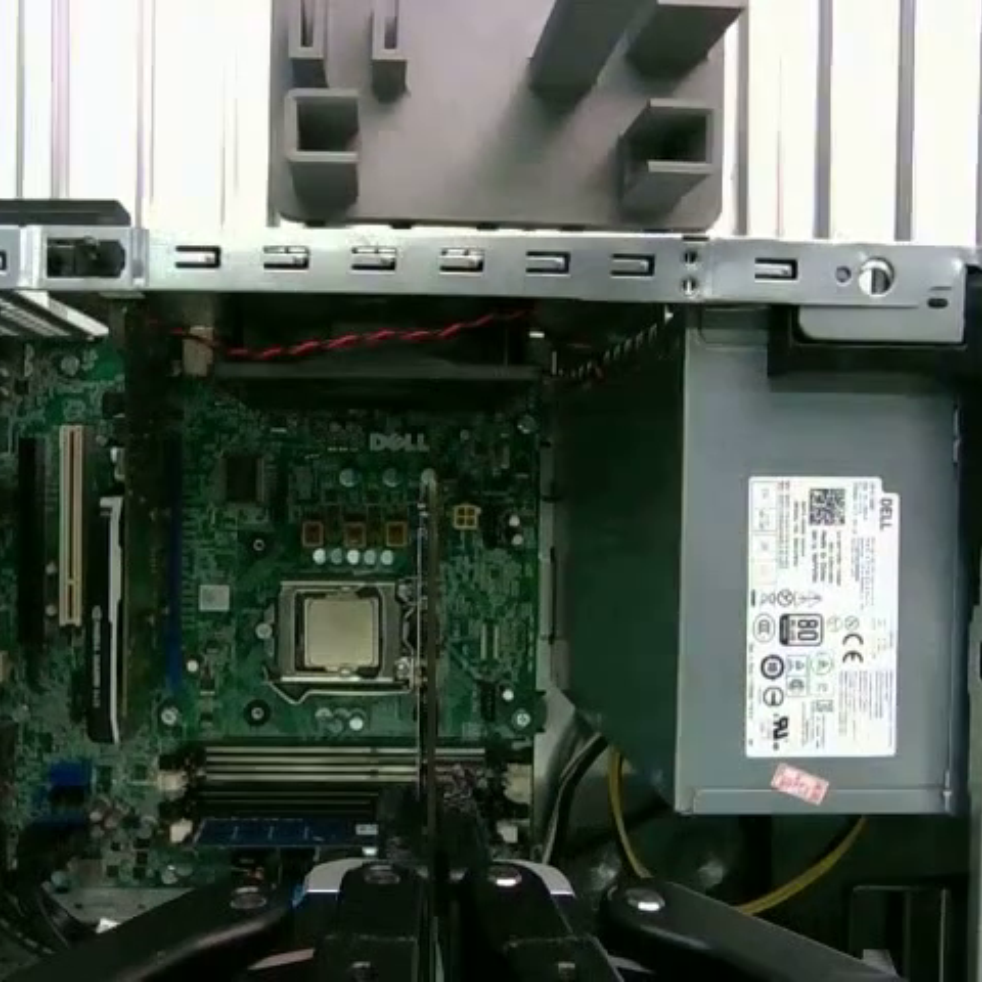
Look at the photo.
**Question:** How wide must the gripper open to fit around the power supply in m? Just the number. Write absent for anything that's not in the picture.
**Answer:** 0.145

